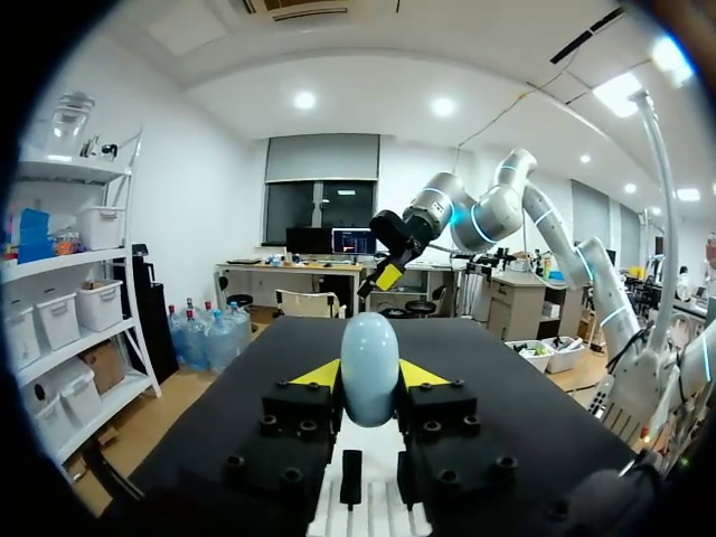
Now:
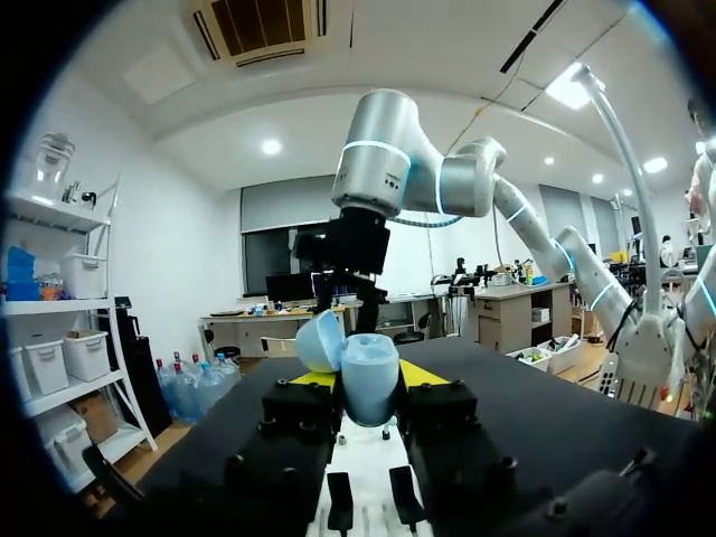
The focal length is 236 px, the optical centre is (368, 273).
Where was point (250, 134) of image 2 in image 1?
[283, 88]
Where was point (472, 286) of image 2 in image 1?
[490, 267]
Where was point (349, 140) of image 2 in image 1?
moved
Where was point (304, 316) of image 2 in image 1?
[321, 271]
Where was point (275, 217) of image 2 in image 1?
[302, 170]
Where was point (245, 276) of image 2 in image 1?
[265, 226]
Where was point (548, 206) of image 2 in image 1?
[577, 202]
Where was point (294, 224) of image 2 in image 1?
[321, 178]
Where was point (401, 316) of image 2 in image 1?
[415, 283]
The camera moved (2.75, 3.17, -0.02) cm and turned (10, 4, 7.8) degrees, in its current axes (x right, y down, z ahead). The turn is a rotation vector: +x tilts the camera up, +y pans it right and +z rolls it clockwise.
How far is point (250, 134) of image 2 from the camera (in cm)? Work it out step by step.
In image 1: (283, 88)
Lens distortion: too large to triangulate
Depth by eye ≈ 175.6 cm
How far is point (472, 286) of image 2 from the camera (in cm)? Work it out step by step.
In image 1: (490, 267)
Lens distortion: too large to triangulate
Depth by eye ≈ 204.6 cm
